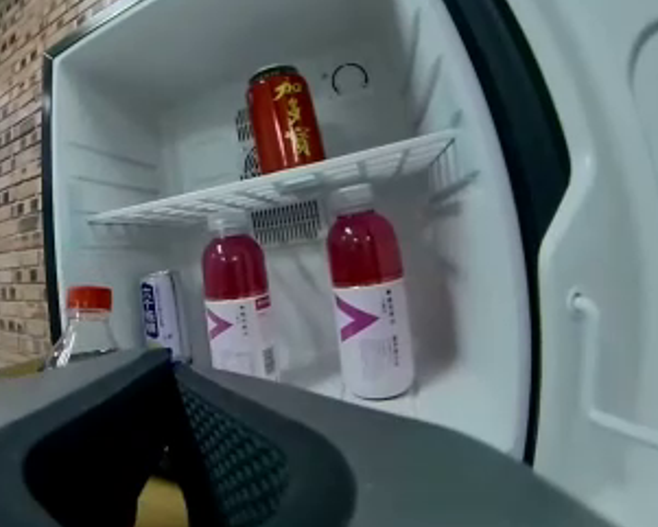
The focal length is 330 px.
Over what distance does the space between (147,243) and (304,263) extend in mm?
208

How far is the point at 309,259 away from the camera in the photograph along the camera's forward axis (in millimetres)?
431

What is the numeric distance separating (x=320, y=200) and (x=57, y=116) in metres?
0.331

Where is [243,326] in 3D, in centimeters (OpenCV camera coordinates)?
(-7.4, 5.9, 30.0)

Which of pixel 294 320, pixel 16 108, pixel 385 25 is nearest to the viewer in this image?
pixel 385 25

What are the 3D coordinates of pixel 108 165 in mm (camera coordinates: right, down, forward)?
(-257, -114, 320)

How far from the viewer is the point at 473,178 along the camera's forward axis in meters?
0.237

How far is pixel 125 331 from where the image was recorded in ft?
1.105

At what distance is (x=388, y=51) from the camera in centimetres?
35.4

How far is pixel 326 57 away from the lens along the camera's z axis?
39.9 centimetres

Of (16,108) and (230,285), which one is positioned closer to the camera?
(230,285)

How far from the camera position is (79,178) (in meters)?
0.276

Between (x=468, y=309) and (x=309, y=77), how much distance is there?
329 millimetres

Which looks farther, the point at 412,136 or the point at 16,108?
the point at 16,108

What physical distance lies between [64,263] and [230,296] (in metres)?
0.173

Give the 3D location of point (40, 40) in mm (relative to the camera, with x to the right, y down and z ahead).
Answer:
(-931, -768, 662)

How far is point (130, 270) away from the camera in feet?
1.151

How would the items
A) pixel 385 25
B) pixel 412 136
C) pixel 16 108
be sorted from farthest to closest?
pixel 16 108, pixel 412 136, pixel 385 25

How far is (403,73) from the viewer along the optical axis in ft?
1.077

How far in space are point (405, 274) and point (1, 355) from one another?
4.432 ft

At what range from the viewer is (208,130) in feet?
1.416

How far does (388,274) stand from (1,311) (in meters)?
1.285

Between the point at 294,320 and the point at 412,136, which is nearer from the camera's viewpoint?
the point at 412,136
